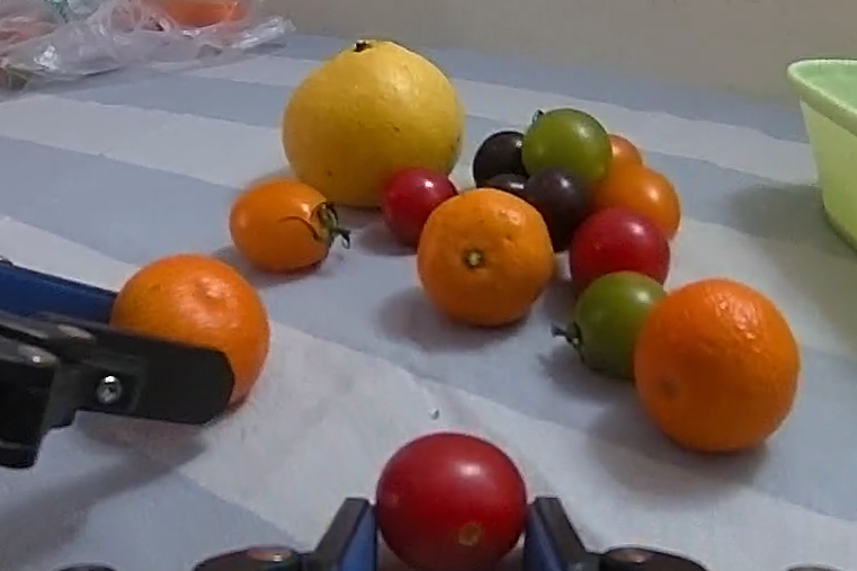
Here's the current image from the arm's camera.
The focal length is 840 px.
Prompt: To set a cup at the far left of the pair in the image, next to which object should it go, the green tomato at [612, 311] or the big yellow fruit at [374, 113]?
Response: The big yellow fruit

Prompt: If the frame were rotated by two half-turns, where would the green tomato at [612, 311] sit relative to the big yellow fruit at [374, 113], left or right?
Response: Right

